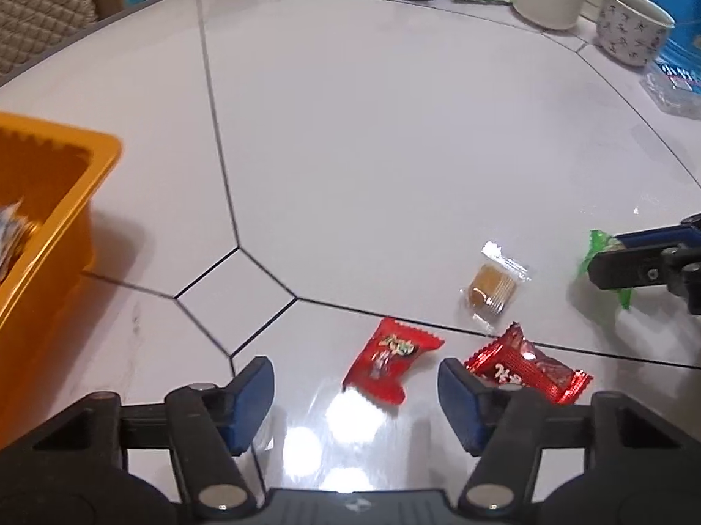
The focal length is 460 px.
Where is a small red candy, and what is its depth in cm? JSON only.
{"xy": [391, 359], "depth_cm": 19.1}
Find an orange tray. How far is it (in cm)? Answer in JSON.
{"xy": [63, 143], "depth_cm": 18.8}
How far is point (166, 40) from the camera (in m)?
0.368
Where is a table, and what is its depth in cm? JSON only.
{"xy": [429, 113], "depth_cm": 32.1}
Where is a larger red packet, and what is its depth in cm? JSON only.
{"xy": [528, 371], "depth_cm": 19.4}
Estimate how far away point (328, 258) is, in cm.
24.1
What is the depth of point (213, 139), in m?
0.289
